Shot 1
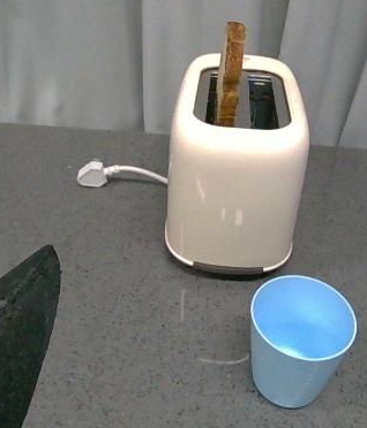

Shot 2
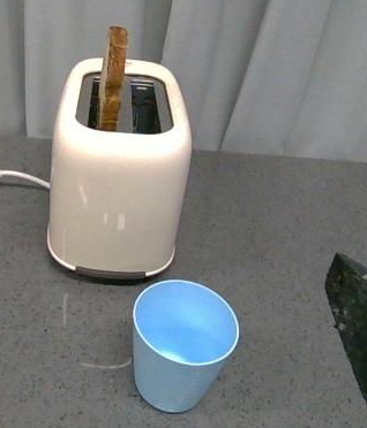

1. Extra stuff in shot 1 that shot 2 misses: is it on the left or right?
Left.
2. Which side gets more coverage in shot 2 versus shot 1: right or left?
Right.
